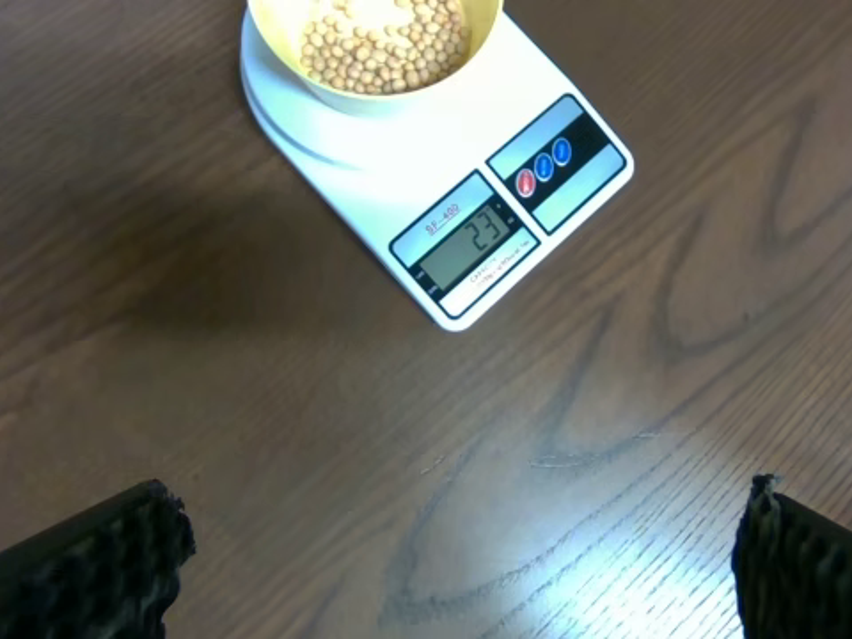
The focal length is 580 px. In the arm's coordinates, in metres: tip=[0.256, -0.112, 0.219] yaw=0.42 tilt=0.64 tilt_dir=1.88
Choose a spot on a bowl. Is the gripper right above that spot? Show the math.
Bowl: at (361, 105)
Spot straight below the gripper: (429, 455)
Gap right in the picture ~ -0.037 m
Gap up in the picture ~ 0.164 m
Picture right, in the arm's axes = (cos(yaw), sin(yaw)) = (cos(0.42), sin(0.42)) = (0.913, 0.408)
Picture up, in the arm's axes = (-sin(yaw), cos(yaw)) = (-0.408, 0.913)
Move = gap right * picture right + gap up * picture up = -0.037 * (0.913, 0.408) + 0.164 * (-0.408, 0.913) = (-0.101, 0.135) m
Target = tip + move = (0.256, -0.112) + (-0.101, 0.135) = (0.155, 0.023) m
Distance to move = sqrt((-0.101)**2 + 0.135**2) = 0.169 m
Lined up (within 0.02 m)? 0.169 >= 0.02, so no
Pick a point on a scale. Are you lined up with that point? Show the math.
Scale: at (464, 180)
Spot straight below the gripper: (429, 455)
Gap right in the picture ~ 0.016 m
Gap up in the picture ~ 0.151 m
Picture right, in the arm's axes = (cos(yaw), sin(yaw)) = (cos(0.42), sin(0.42)) = (0.913, 0.408)
Picture up, in the arm's axes = (-sin(yaw), cos(yaw)) = (-0.408, 0.913)
Move = gap right * picture right + gap up * picture up = 0.016 * (0.913, 0.408) + 0.151 * (-0.408, 0.913) = (-0.047, 0.144) m
Target = tip + move = (0.256, -0.112) + (-0.047, 0.144) = (0.209, 0.032) m
Distance to move = sqrt((-0.047)**2 + 0.144**2) = 0.151 m
Lined up (within 0.02 m)? 0.151 >= 0.02, so no
